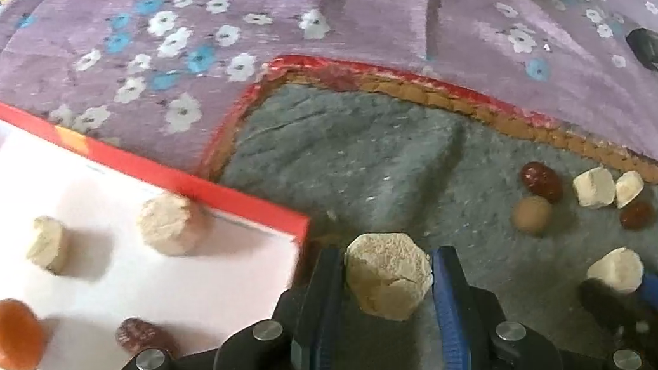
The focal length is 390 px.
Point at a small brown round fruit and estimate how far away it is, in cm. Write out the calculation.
Position in the image: (530, 216)
Endpoints: (525, 232), (537, 195)
Size in the image = √((537 − 525)² + (232 − 195)²) = 39 px
Physical size ≈ 2.0 cm
Distance = focal length × physical size ÷ size in the image = 390 × 2.0 ÷ 39 = 20.0 cm
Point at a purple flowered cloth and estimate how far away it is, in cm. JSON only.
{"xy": [135, 36], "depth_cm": 22.4}
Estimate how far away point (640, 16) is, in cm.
41.0
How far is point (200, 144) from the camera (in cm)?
19.6
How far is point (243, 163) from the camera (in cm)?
19.1
